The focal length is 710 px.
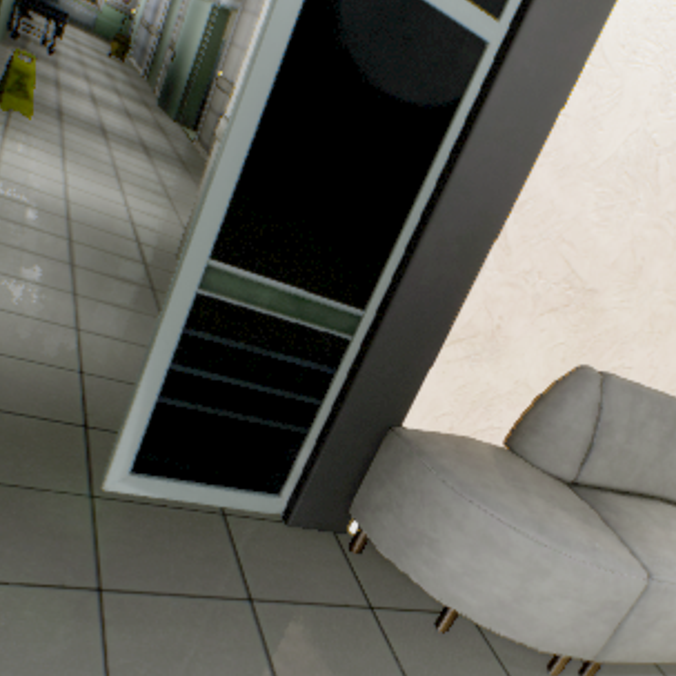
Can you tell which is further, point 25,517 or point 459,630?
point 459,630

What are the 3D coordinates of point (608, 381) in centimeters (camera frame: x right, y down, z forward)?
(121, 20, 305)

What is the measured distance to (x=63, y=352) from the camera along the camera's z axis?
3658 millimetres

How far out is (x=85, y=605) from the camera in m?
2.17

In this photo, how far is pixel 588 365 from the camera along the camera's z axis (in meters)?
3.09

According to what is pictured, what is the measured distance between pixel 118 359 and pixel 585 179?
245 cm

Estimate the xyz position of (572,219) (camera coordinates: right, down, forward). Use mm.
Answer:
(947, -463, 2822)

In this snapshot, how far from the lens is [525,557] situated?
247 centimetres

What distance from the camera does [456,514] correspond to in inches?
101

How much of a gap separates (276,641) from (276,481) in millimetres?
800

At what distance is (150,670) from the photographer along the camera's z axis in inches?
79.5

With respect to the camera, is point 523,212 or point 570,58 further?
point 523,212

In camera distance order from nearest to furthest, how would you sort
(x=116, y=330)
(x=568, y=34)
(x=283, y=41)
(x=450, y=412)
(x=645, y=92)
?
(x=283, y=41), (x=568, y=34), (x=645, y=92), (x=450, y=412), (x=116, y=330)

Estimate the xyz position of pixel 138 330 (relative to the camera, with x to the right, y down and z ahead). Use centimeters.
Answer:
(-111, -1, 429)

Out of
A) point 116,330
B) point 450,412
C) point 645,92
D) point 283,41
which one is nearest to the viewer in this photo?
point 283,41

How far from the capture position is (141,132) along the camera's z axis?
11.0 m

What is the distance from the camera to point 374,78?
2.46m

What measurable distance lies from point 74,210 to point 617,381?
14.8 ft

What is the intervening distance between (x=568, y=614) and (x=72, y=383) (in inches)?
94.1

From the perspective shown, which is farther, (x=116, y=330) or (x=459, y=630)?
(x=116, y=330)

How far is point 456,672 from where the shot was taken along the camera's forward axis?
2498 mm

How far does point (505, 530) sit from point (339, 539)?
2.75 ft

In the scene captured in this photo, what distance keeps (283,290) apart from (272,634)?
1205 mm
